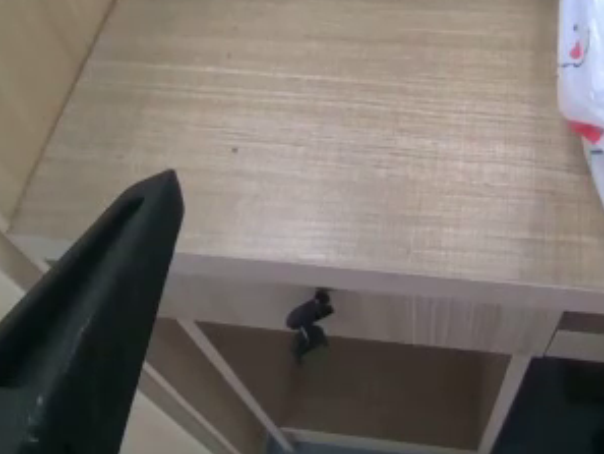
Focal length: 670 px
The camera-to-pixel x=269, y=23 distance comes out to 0.41 meters.
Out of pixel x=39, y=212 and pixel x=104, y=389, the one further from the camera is pixel x=39, y=212.
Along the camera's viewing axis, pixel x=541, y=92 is 0.36 meters out.
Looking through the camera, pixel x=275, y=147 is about 0.36 meters away.
